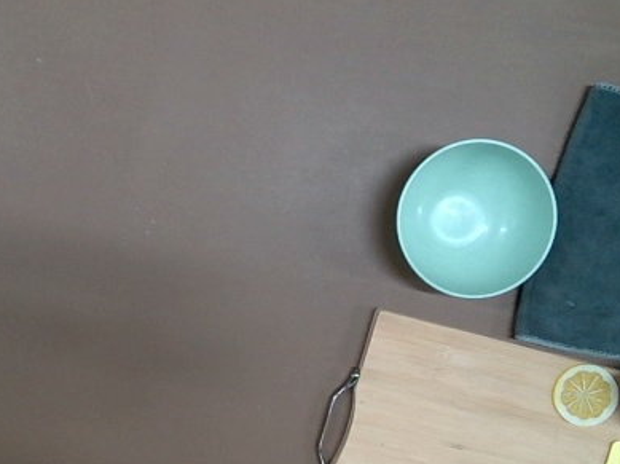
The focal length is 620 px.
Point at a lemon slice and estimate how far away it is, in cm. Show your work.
Pixel: (587, 393)
Opposite edges: (553, 395), (617, 395)
Span in the image = 617 − 553 = 64 px
Real span ≈ 5.8 cm
Depth = focal length × real span ÷ span in the image = 620 × 5.8 ÷ 64 = 56.2 cm
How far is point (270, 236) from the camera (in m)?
0.575
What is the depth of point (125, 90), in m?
0.568
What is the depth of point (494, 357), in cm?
56.7
